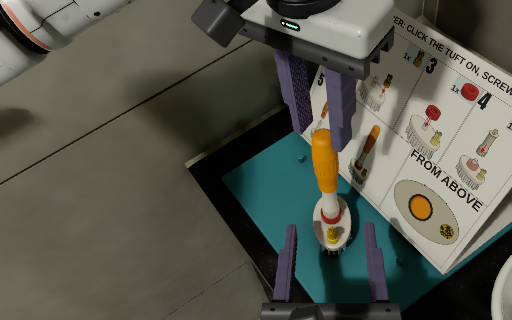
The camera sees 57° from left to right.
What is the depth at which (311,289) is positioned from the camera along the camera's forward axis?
2.044ft

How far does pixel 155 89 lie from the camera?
2.166ft

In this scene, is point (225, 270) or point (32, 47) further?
point (225, 270)

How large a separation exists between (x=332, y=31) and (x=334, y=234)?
1.078 feet

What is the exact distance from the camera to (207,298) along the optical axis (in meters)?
1.154

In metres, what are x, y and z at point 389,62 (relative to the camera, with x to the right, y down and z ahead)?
(0.173, -0.126, 0.608)

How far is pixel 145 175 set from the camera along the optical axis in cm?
76.0

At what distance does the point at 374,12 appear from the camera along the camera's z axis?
33.3 centimetres

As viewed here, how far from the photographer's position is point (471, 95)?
0.527 metres

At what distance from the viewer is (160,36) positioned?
2.001ft

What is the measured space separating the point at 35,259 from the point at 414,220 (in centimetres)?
57.9

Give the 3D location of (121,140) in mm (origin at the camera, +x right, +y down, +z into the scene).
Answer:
(-197, -29, 686)

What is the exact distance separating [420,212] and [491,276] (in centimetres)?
11.9

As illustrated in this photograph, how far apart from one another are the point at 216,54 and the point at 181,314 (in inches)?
27.80

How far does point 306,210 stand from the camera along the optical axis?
0.694 m

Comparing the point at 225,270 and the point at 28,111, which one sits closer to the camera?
the point at 28,111

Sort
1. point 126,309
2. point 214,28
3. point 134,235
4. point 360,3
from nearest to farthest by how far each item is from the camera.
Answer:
point 214,28
point 360,3
point 134,235
point 126,309

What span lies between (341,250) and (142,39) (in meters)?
0.387

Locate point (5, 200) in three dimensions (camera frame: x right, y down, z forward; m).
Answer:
(-0.343, 0.055, 0.642)

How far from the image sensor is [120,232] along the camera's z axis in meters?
0.816

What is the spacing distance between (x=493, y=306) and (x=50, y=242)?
62.4 cm

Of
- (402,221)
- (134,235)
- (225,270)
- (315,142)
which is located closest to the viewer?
(315,142)

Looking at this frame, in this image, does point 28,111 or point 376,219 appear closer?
point 28,111
